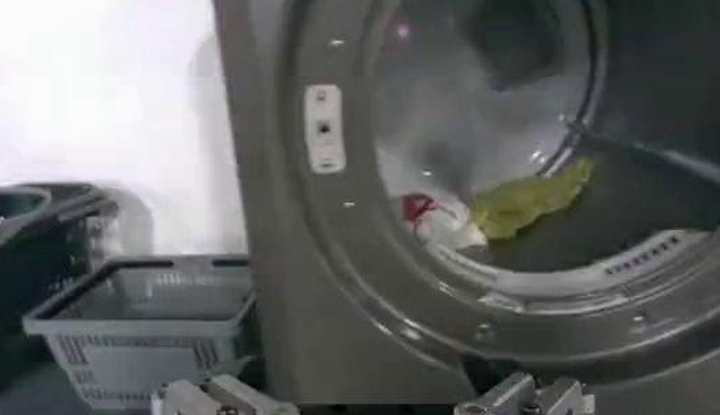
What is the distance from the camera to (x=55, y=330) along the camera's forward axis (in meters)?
0.057

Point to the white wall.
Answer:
(49, 78)

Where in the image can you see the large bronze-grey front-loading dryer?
(268,241)

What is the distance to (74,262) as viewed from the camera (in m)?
0.080

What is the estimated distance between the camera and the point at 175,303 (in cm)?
7.6

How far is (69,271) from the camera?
79 millimetres

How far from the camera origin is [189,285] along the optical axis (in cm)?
7.6

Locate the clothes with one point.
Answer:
(500, 206)

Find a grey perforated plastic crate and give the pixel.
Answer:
[151,328]

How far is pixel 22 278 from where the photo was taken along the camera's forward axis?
0.070 meters

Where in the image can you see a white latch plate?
(323, 126)

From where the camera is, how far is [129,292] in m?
0.075
